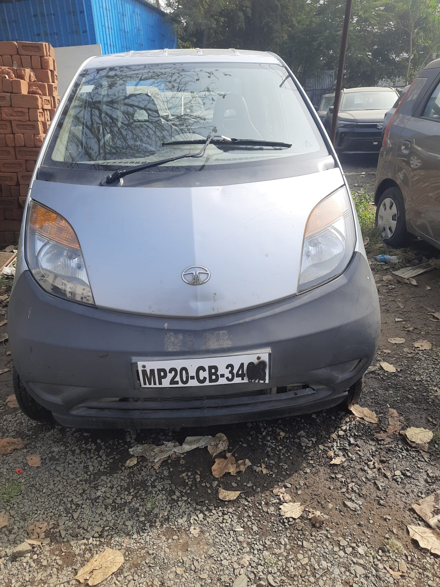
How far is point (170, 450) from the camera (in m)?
1.715
